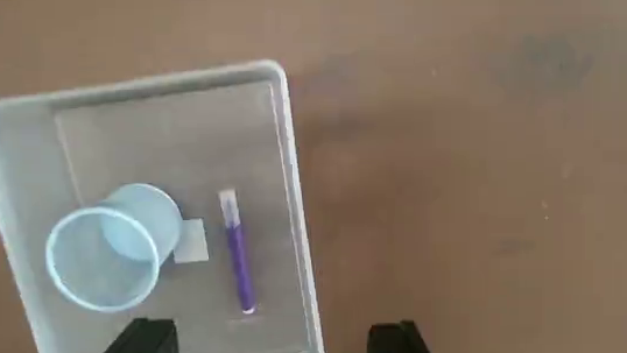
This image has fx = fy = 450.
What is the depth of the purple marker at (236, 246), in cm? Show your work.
Actual size ~ 13.7 cm
Edge pixels: (226, 189), (249, 314)
Size in the image = sqrt((249 - 226)**2 + (314 - 189)**2) = 127 px
Distance = focal length * actual size / size in the image = 450 * 13.7 / 127 = 48.5 cm
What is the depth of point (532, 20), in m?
0.421
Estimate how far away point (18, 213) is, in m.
0.374
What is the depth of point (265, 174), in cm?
44.9
